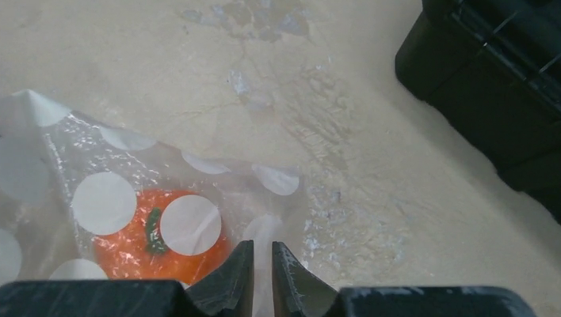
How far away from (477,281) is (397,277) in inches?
2.43

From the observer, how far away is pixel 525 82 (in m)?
0.188

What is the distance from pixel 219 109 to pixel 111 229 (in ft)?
0.461

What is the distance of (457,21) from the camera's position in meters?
0.195

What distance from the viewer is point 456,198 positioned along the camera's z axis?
278mm

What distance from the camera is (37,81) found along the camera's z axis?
0.273 meters

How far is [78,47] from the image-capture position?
28.5 cm

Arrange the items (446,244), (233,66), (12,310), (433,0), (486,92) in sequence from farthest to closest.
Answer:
(233,66) → (446,244) → (486,92) → (433,0) → (12,310)

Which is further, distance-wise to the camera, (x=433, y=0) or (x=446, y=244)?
(x=446, y=244)

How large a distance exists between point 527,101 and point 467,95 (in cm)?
5.4

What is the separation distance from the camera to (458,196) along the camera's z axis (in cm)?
27.9

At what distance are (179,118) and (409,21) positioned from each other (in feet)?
0.749

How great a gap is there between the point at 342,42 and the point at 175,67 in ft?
0.489

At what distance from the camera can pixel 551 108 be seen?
0.188m

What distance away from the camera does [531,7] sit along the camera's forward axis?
17.9 centimetres

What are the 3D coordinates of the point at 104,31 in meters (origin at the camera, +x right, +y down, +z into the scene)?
(-0.154, -0.111, 0.292)

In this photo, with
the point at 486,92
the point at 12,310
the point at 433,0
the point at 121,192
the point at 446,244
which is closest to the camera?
the point at 12,310

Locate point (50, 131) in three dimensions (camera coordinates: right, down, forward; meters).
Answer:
(-0.116, -0.014, 0.166)

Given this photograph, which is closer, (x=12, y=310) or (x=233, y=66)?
(x=12, y=310)

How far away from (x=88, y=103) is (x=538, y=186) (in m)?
0.352

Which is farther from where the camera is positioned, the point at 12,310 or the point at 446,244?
the point at 446,244

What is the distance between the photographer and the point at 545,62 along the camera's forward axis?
0.183m

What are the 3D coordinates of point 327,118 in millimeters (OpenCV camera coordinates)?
(39, -33, 288)
